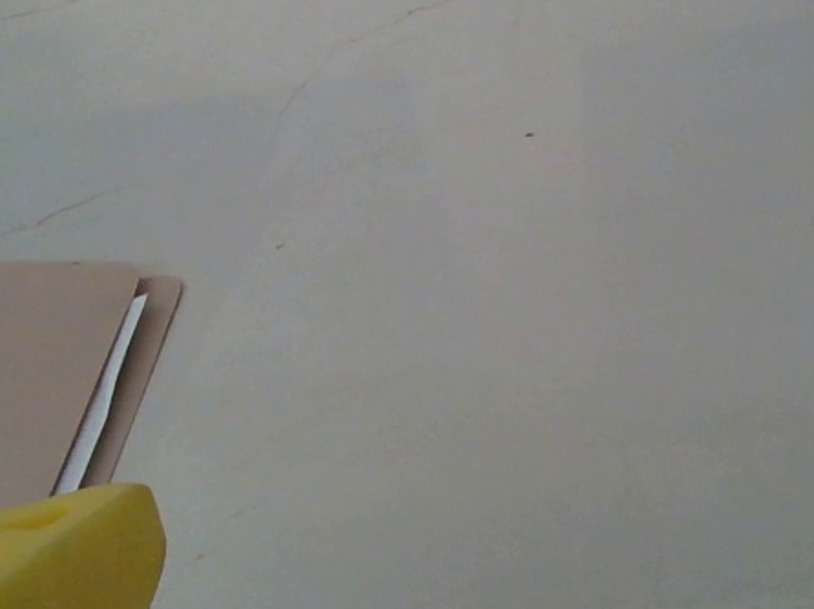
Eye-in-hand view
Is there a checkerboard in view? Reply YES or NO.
NO

Give a pixel on the files, and its distance along the optical axis in centimeters.
(x=103, y=396), 20.0cm

